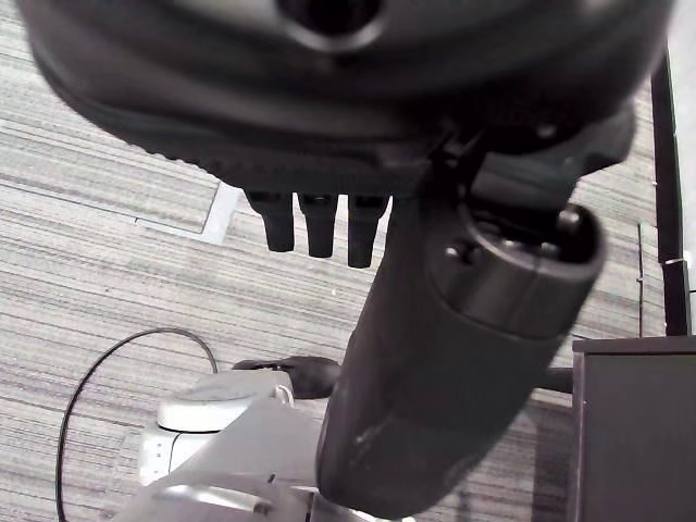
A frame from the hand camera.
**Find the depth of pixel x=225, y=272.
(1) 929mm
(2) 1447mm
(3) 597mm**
(3) 597mm

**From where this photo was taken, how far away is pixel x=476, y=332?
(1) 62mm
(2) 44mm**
(1) 62mm

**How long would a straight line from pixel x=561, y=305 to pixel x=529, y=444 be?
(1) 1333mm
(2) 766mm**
(2) 766mm

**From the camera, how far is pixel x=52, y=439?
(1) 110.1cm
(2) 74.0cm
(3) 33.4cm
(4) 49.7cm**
(4) 49.7cm

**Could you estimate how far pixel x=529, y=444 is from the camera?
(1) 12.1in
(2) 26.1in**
(2) 26.1in

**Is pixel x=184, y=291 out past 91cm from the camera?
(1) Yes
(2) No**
(2) No

